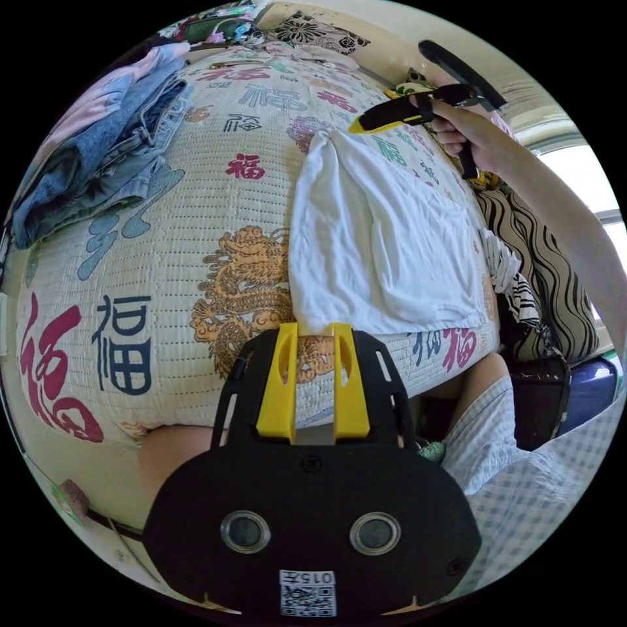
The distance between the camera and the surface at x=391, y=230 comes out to 310mm.
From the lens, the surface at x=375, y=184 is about 312mm away.
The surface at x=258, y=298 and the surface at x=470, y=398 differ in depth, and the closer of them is the surface at x=258, y=298.
